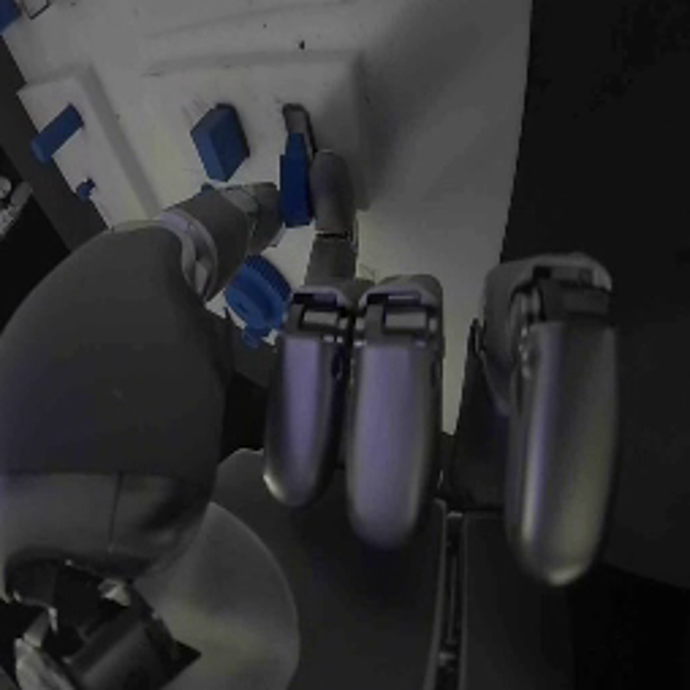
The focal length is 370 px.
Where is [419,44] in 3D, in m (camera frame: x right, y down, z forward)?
(0.025, -0.068, 0.094)

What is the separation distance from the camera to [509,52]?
0.08 metres

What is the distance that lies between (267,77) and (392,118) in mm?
46

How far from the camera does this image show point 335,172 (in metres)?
0.12

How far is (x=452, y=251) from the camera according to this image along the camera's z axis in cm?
14.7

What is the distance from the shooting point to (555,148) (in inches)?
3.98

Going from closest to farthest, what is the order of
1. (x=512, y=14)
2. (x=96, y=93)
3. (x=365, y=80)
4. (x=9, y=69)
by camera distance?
1. (x=512, y=14)
2. (x=365, y=80)
3. (x=96, y=93)
4. (x=9, y=69)

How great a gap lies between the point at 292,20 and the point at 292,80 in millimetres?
17

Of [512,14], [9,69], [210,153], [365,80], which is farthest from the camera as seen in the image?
[9,69]

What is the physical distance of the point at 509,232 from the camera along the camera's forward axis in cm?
13.1

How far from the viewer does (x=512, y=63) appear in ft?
0.28

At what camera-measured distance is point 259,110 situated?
0.413 ft

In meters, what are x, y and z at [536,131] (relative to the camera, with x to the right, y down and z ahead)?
(0.061, -0.048, 0.100)

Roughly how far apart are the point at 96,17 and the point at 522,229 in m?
0.22

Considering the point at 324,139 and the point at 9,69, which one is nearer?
the point at 324,139

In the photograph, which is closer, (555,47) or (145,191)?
(555,47)

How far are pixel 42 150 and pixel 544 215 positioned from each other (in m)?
0.27

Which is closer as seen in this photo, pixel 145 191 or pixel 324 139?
pixel 324 139

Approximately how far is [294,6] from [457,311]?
0.12 meters

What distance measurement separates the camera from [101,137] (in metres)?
0.19

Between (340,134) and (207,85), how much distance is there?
0.06 metres

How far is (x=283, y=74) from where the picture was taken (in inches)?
4.33

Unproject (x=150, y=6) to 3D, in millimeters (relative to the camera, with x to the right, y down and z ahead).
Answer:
(-74, -107, 106)
